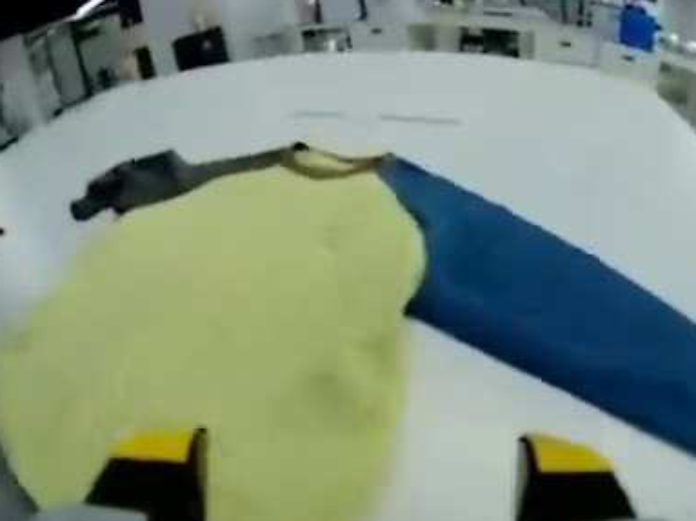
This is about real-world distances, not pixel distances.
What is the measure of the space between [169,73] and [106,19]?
9.720 ft

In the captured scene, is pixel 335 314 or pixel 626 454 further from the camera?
pixel 335 314

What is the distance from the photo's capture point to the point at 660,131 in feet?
1.397

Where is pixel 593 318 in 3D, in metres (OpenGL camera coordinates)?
(0.154, -0.037, -0.203)

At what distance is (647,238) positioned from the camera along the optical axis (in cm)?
25.5

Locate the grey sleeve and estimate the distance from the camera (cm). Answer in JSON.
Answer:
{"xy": [149, 180], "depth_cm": 42.2}

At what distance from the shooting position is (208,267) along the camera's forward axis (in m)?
0.291

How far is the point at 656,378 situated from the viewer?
158 mm

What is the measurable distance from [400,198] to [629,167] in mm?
288

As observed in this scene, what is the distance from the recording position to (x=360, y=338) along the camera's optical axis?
22.0 centimetres

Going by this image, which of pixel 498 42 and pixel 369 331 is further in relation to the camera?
pixel 498 42

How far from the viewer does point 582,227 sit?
0.279 m

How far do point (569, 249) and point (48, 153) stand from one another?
1161 millimetres

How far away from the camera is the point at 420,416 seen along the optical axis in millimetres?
181

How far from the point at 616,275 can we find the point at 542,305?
0.075 m

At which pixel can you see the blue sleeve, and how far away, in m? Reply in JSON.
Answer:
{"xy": [573, 316], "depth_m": 0.207}

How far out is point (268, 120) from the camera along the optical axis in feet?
1.910

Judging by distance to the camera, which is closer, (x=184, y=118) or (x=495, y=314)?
(x=495, y=314)

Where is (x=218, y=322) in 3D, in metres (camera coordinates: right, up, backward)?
(-0.086, -0.042, -0.244)
